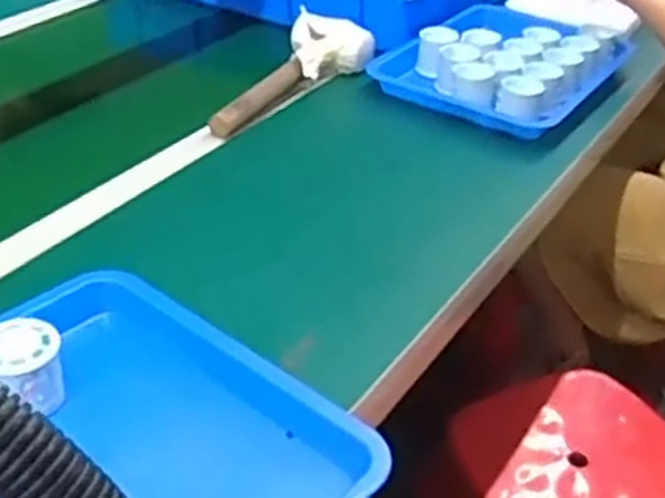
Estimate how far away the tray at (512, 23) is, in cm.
120.7
